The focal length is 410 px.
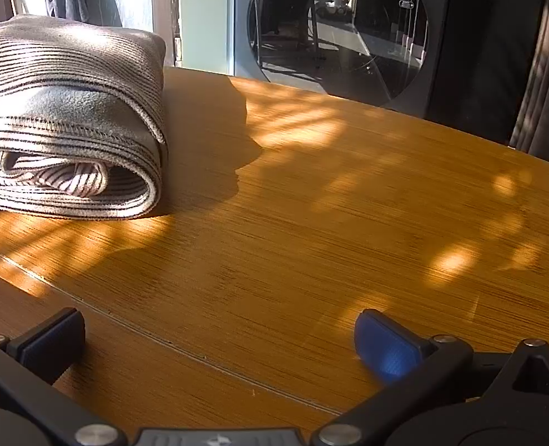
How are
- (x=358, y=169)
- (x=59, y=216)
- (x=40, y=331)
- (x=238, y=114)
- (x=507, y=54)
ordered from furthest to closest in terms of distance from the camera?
1. (x=507, y=54)
2. (x=238, y=114)
3. (x=358, y=169)
4. (x=59, y=216)
5. (x=40, y=331)

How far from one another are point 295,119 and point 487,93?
109.4cm

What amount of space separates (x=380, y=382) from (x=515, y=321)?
3.07 inches

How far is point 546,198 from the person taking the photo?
9.79 inches

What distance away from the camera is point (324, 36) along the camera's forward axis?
3.471ft

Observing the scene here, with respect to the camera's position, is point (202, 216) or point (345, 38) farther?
point (345, 38)

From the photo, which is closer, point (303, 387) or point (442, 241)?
point (303, 387)

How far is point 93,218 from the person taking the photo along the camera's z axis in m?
0.190

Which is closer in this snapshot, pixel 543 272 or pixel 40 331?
pixel 40 331

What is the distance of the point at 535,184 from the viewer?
26.2 cm

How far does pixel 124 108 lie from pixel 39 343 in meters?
0.122

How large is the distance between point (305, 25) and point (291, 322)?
3.471 ft

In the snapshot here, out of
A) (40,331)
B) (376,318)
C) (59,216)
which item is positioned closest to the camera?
(40,331)

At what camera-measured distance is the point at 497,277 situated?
18.6cm

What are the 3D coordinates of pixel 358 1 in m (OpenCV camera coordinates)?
(0.242, -0.585, 0.982)

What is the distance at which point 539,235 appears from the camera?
215 millimetres

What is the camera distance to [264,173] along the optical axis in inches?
9.30

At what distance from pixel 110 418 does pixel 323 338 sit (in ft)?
0.271

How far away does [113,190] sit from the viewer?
7.42 inches

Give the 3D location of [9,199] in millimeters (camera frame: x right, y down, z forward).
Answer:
(-134, -12, 180)

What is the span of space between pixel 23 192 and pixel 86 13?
1192mm

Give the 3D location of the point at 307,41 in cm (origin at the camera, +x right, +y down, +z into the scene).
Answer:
(10.1, -49.9, 107.3)

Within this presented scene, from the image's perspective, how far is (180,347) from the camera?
0.470 feet
